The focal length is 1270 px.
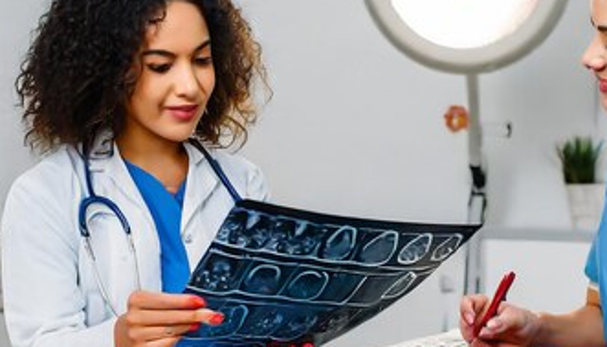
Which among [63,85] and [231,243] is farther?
[63,85]

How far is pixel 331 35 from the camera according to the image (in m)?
3.27

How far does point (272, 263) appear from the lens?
1231mm

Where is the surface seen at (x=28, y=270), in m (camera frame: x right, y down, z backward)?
(-0.33, 0.12, -1.51)

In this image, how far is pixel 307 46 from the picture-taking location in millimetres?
3304

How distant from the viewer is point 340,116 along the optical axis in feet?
10.7

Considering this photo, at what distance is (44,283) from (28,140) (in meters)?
0.38

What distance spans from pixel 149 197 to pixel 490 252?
1.25 meters

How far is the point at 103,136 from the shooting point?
1675 mm

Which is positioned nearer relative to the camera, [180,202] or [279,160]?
[180,202]

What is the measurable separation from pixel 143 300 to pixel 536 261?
1.52 meters

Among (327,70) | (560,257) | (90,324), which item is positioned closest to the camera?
(90,324)

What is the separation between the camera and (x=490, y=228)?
2.88 m

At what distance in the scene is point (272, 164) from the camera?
3.40 meters

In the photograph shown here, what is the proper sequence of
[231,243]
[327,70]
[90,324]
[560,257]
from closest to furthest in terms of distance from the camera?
1. [231,243]
2. [90,324]
3. [560,257]
4. [327,70]

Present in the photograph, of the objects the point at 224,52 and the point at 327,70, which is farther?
the point at 327,70

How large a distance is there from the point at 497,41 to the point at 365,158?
2.62 ft

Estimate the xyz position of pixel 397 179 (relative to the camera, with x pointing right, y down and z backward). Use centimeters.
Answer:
(23, 1, -316)

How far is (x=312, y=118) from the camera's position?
3310 millimetres

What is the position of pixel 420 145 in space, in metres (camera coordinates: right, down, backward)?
(0.29, -0.07, -3.12)

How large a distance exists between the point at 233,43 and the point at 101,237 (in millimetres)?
374

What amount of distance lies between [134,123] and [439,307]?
159 centimetres

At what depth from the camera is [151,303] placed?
130 centimetres
